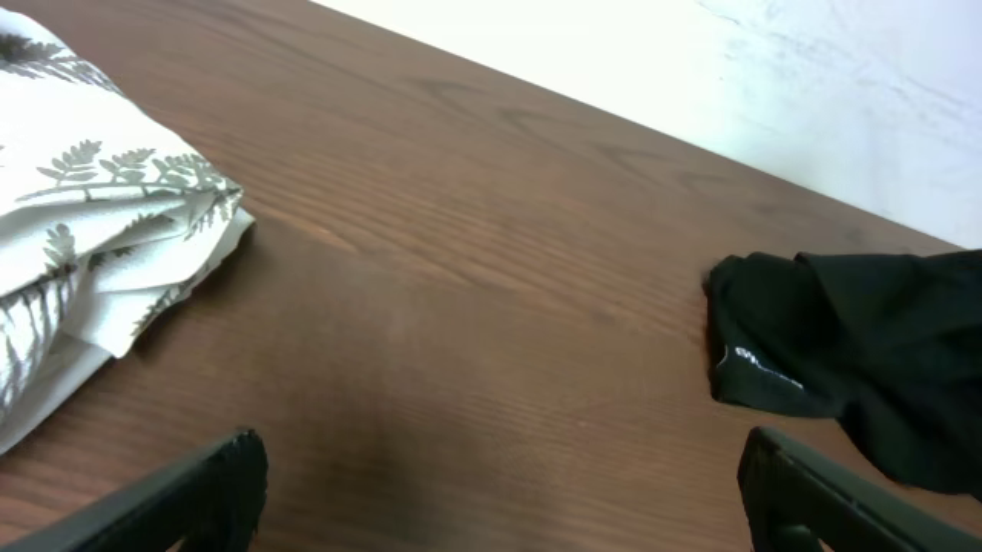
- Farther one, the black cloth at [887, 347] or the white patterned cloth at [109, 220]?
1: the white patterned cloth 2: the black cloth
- 2
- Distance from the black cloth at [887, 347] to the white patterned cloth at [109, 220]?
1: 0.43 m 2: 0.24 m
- 1
